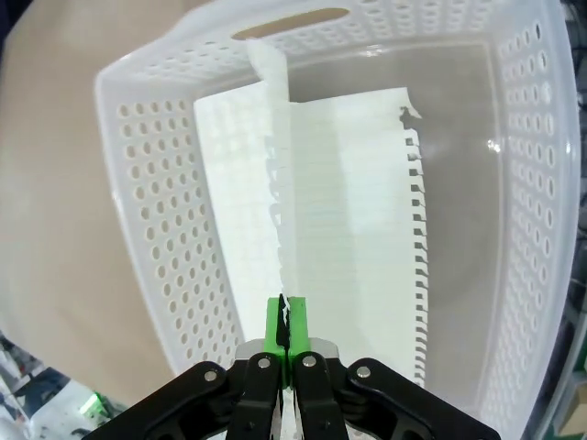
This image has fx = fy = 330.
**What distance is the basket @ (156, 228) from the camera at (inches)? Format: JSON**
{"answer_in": 7.2}

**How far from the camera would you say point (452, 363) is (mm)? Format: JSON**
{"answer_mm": 202}

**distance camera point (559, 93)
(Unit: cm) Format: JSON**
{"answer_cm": 8.1}

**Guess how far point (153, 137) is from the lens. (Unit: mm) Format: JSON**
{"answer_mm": 179}

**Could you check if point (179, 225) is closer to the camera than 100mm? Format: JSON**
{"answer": false}

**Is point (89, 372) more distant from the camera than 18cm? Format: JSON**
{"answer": true}

